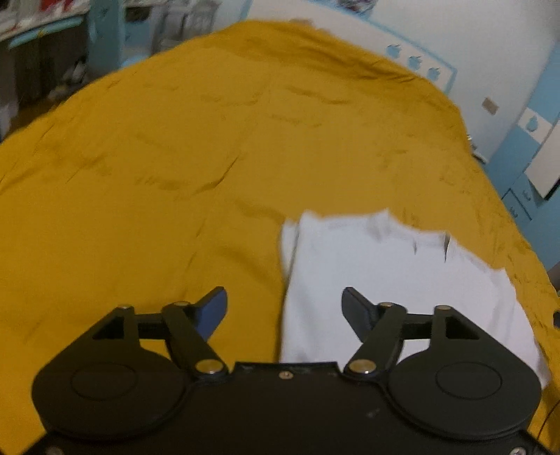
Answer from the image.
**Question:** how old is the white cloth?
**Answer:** Can't tell from a photo.

**Question:** Give me the direct distance from the white garment at (385, 280) to the mustard bedspread at (175, 158).
**Answer:** ~33.1 cm

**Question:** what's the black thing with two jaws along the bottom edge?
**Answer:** It's the robot's or hand-held gripper.

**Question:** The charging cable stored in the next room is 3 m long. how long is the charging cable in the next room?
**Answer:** The charging cable is 3 m long.

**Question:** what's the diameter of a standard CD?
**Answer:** 12 cm

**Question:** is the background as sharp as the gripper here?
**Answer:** No, the background is noticeably blurrier than the gripper.

